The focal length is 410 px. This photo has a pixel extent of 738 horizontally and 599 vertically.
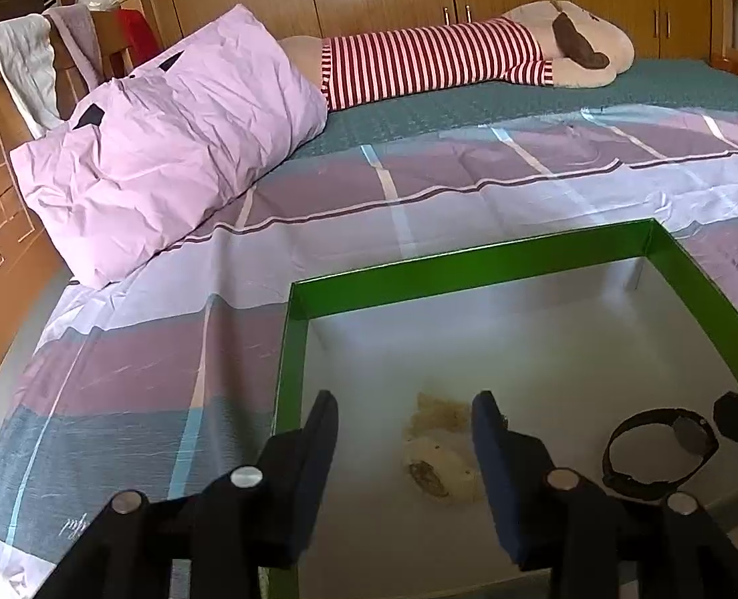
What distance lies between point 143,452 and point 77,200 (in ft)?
1.342

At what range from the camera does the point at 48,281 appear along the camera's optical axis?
49.8 cm

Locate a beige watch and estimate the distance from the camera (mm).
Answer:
(441, 461), 198 mm

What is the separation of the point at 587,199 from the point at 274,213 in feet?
1.283

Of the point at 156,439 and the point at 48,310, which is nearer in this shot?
the point at 156,439

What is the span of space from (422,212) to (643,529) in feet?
1.388

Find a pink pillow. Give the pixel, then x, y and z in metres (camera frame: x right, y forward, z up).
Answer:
[169, 140], at (-0.283, 0.497, 0.220)

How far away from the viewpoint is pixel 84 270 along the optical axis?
458 mm

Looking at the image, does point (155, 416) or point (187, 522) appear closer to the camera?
point (187, 522)

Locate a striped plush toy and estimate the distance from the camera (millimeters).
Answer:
(470, 53), 803 millimeters

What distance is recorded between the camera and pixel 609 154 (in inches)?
19.05

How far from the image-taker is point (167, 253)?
1.697 feet

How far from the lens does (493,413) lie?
100 mm

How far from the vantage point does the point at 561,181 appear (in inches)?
17.88

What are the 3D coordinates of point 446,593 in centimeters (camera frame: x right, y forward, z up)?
(2.7, 12.3, -11.0)

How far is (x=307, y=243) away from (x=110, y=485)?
0.320 metres

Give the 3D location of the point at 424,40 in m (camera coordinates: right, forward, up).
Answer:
(0.116, 0.811, 0.601)

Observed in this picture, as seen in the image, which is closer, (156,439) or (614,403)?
(614,403)

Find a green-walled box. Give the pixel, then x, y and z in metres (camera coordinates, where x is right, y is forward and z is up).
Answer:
[470, 270], at (0.070, 0.278, 0.020)

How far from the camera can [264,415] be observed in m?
0.293

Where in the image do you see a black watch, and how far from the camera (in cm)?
[660, 452], 19.1 cm

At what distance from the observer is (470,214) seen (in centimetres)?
43.4
